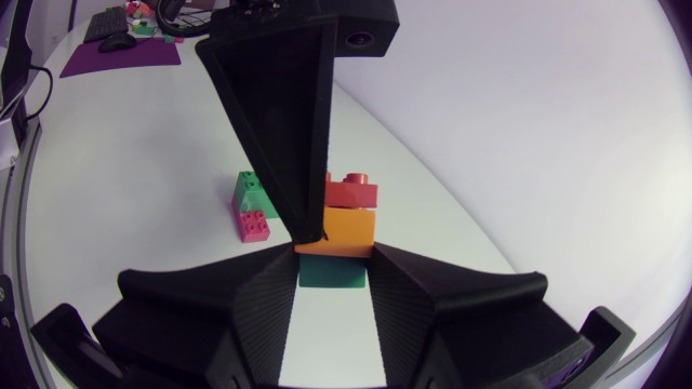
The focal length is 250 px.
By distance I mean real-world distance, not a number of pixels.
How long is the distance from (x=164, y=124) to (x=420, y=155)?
0.660 m

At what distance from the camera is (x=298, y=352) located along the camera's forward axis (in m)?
0.206

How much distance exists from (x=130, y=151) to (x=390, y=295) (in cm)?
37.4

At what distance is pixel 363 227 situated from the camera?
9.5cm

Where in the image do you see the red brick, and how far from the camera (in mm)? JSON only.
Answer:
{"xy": [354, 193], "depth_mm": 96}

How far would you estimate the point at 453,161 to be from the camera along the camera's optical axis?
2.116ft

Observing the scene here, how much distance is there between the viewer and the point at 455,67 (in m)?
0.573

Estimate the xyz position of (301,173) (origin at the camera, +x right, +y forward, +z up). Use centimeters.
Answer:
(-1.2, 8.5, 0.3)

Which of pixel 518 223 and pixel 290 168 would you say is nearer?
pixel 290 168

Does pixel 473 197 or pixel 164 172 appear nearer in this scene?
pixel 164 172

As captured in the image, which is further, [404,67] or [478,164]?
[404,67]

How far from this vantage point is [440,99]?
630 millimetres

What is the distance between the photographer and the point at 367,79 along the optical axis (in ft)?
2.543

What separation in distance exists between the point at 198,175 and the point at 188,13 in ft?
3.452

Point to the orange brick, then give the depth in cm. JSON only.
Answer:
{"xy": [336, 229], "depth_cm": 9.4}

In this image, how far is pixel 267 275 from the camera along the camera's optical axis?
64 mm

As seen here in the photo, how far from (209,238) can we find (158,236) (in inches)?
2.44

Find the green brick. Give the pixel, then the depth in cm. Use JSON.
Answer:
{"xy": [332, 271], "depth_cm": 10.5}

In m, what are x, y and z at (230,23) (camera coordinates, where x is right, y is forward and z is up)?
(-0.039, 0.071, 0.059)

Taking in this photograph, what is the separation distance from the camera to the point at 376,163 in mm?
558
